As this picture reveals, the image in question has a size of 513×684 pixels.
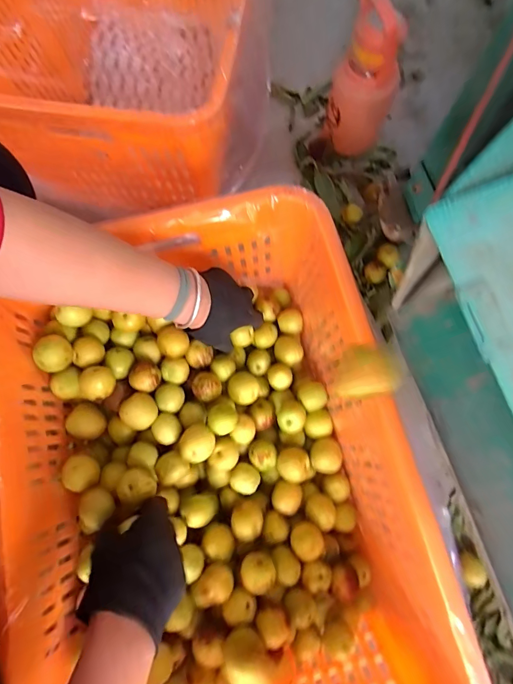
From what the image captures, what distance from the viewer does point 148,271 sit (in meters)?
0.34

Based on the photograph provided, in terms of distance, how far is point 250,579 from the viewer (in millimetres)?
426

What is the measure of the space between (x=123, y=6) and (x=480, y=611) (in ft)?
3.75

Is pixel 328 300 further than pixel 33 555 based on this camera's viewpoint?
Yes

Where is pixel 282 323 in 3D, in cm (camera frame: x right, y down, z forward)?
(3.5, -2.6, 54.1)

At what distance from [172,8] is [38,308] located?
67.3 centimetres

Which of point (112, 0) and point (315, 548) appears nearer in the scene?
point (315, 548)

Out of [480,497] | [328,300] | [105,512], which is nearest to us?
[480,497]

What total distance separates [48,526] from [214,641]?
0.688 ft

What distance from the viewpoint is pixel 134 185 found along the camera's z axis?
0.60 m

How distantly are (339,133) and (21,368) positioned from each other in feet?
2.07

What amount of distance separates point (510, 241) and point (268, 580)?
39.9 cm

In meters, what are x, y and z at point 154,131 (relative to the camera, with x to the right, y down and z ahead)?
(-0.124, -0.254, 0.454)

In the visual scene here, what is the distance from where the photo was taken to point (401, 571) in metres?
0.41

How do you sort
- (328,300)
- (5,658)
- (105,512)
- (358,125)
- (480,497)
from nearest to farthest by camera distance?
(480,497), (5,658), (105,512), (328,300), (358,125)

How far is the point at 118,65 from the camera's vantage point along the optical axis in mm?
716

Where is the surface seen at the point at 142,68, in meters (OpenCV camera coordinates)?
(-0.218, -0.524, 0.714)

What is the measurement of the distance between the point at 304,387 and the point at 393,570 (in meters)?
0.22

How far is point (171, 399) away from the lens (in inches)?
18.60

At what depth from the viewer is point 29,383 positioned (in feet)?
1.37

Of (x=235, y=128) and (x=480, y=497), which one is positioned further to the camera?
(x=235, y=128)

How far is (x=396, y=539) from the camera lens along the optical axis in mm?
390

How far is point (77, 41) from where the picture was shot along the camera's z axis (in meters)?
0.63
